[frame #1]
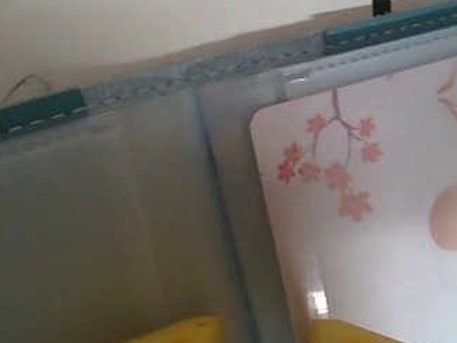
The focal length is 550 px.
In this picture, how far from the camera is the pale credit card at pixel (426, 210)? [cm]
Somewhere near 10.9 centimetres.
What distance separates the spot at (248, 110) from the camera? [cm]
Depth: 9.6 centimetres.
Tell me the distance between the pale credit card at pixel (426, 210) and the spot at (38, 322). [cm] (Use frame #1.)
Around 7.5 centimetres, point to point.
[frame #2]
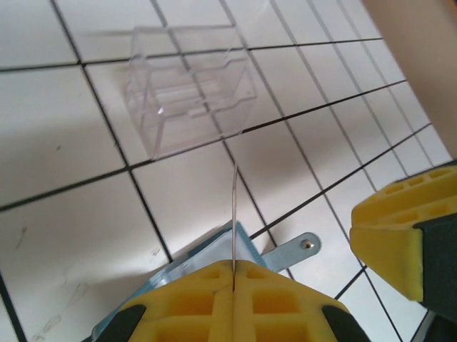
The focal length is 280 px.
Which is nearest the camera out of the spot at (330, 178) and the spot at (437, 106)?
The spot at (330, 178) is in front.
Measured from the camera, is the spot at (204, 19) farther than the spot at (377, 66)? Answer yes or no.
no
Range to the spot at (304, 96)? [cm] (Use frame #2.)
Depth: 38.0 centimetres.
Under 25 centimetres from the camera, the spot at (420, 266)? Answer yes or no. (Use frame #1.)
yes
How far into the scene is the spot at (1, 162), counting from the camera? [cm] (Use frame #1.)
Around 8.6 centimetres.
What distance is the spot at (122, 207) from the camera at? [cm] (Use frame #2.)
Its depth is about 21.7 centimetres.
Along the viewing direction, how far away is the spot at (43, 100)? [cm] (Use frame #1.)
8.6 centimetres or so.
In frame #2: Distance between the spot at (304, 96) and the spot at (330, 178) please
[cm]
11.7 centimetres
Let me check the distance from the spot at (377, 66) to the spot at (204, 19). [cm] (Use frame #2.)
Straight line: 36.4 centimetres.
